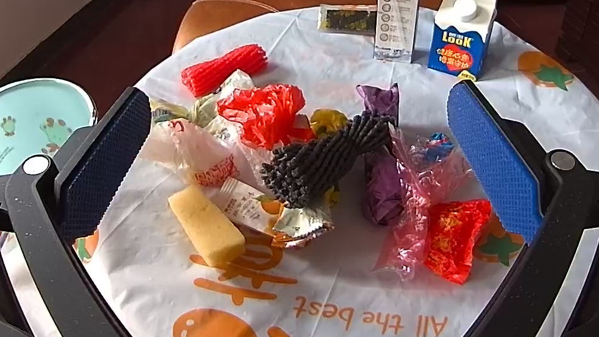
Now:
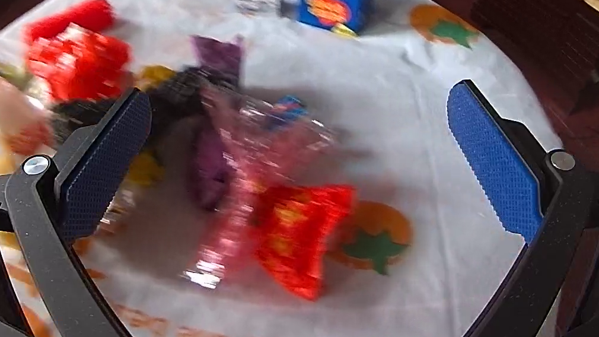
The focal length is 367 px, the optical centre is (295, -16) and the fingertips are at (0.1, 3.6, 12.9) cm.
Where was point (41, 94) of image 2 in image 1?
[222, 133]
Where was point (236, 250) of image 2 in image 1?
[418, 249]
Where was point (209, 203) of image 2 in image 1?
[383, 219]
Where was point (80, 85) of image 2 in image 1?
[276, 130]
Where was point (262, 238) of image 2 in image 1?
[430, 241]
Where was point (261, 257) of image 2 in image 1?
[428, 255]
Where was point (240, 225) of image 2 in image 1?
[421, 230]
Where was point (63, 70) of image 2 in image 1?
[262, 117]
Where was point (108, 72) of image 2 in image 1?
[292, 117]
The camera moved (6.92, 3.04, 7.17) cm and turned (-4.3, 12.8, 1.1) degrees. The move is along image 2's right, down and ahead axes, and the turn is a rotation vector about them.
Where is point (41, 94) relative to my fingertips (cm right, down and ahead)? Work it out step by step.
Match in image 1: (222, 133)
Lens distortion: too large to triangulate
Estimated depth: about 22.8 cm
Right of the camera: about -20.0 cm
Down from the camera: about 8.6 cm
Offset = (right, down, depth) - fingertips = (-20.0, 8.6, 22.8) - (0.1, 3.6, 12.9) = (-20.1, 5.0, 9.9) cm
Is that point where the fingertips would close? no
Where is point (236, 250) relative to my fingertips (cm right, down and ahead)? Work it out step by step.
Match in image 1: (418, 249)
Lens distortion: too large to triangulate
Estimated depth: about 13.7 cm
Right of the camera: about -2.7 cm
Down from the camera: about 12.5 cm
Offset = (right, down, depth) - fingertips = (-2.7, 12.5, 13.7) - (0.1, 3.6, 12.9) = (-2.8, 8.9, 0.8) cm
Is that point where the fingertips would close? no
